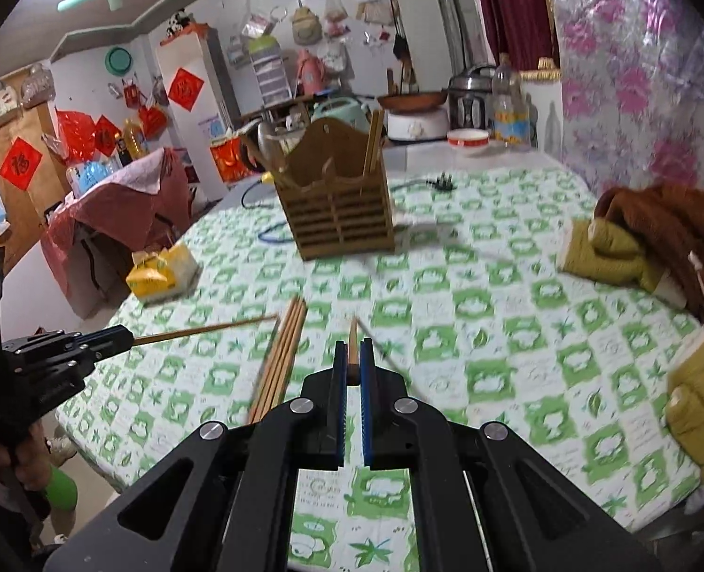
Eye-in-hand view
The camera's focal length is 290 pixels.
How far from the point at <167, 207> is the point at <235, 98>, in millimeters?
1294 mm.
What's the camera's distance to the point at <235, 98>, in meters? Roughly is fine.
2.12 m.
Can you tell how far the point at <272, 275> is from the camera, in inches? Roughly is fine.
17 in.
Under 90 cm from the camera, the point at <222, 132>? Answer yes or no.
No.
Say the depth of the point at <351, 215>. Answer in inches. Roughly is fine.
15 in.
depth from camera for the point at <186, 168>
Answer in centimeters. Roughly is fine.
243 cm.
